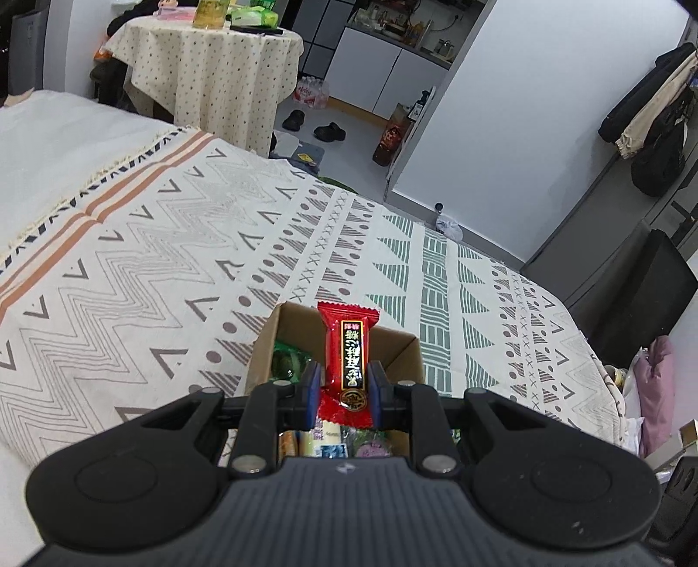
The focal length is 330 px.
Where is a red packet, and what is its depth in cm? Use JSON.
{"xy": [345, 392], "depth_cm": 13.8}
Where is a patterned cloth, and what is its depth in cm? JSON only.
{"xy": [224, 83], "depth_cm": 67.1}
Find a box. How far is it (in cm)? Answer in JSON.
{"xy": [296, 326], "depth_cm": 32.6}
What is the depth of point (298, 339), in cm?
34.1
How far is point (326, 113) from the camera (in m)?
2.250
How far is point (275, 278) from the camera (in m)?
0.466
